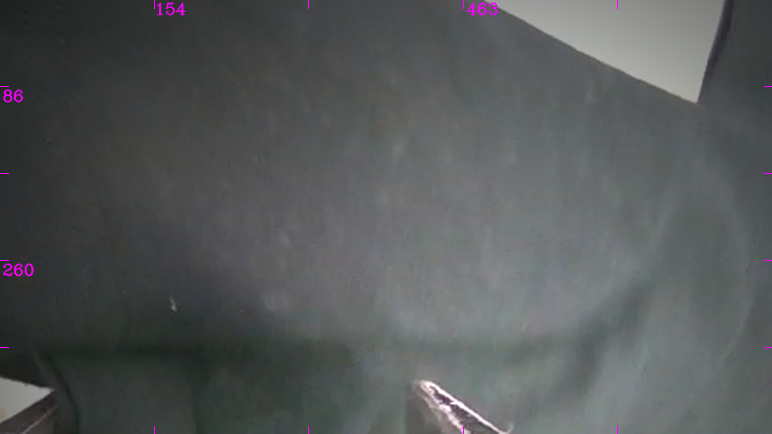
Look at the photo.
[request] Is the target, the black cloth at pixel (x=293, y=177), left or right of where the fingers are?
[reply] right
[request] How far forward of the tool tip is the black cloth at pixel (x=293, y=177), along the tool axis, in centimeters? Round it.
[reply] 4
